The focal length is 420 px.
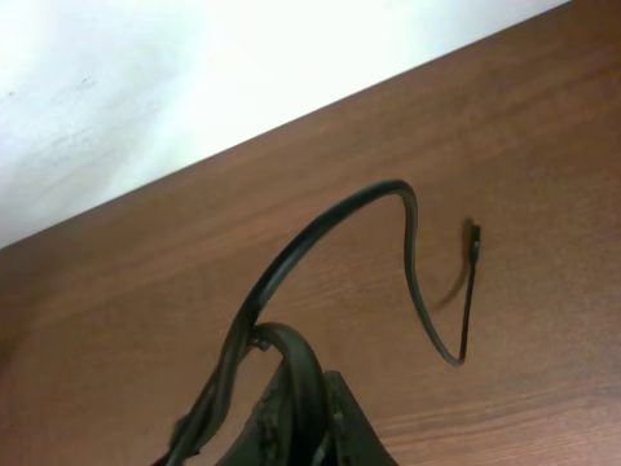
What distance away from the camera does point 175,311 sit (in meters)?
0.559

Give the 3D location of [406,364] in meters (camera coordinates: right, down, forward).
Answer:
(0.104, 0.141, 0.450)

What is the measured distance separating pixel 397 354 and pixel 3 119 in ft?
1.592

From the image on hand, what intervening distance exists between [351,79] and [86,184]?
1.276 ft

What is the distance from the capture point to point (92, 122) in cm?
47.6

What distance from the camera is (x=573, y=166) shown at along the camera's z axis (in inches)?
17.40

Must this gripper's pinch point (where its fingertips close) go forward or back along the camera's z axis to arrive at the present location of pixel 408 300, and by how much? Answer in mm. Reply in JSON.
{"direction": "forward", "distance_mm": 370}

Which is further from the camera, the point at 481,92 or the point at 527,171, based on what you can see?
the point at 481,92

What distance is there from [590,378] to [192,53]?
500 mm

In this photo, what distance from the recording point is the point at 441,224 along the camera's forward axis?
0.473m

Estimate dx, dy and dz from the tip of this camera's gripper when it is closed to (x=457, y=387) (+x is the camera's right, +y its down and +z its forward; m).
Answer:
(0.150, 0.124, 0.333)

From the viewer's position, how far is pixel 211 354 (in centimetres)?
52.7

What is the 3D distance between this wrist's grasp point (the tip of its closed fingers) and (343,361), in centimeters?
39.4

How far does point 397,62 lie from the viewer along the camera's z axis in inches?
20.12

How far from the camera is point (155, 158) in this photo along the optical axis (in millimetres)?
572

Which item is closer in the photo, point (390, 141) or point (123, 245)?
point (390, 141)

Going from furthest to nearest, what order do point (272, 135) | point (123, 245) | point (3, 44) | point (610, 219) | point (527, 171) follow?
1. point (123, 245)
2. point (272, 135)
3. point (527, 171)
4. point (610, 219)
5. point (3, 44)

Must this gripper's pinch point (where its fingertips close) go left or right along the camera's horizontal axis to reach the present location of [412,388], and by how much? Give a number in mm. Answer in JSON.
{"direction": "right", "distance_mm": 106}

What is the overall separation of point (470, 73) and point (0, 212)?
2.171ft

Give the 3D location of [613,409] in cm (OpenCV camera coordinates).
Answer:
(28.1, 16.3, 38.1)

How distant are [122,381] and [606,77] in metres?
0.692

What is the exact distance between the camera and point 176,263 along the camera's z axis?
0.577 meters

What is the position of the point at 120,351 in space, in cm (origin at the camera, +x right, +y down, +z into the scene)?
(-25.8, 16.1, 57.2)

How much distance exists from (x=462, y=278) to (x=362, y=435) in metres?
0.420

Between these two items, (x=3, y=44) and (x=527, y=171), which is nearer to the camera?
(x=3, y=44)

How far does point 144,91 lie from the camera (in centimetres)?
45.1

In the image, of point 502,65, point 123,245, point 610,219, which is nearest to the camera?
point 610,219
